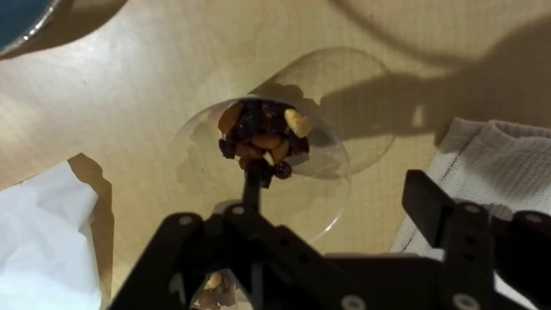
- how far away is the spot at pixel column 131, row 281 from the camera in this shot
(Unit: centimeters) A rough figure will do.
- Approximately 8 centimetres.
- what is distance of the spot at pixel column 47, row 36 to the camera
(Unit: centimeters) A rough figure will do.
- Approximately 18 centimetres.
- camera to the spot at pixel column 167, row 193 distance pls
(Unit: centimeters) A rough figure will do.
- Approximately 23 centimetres.
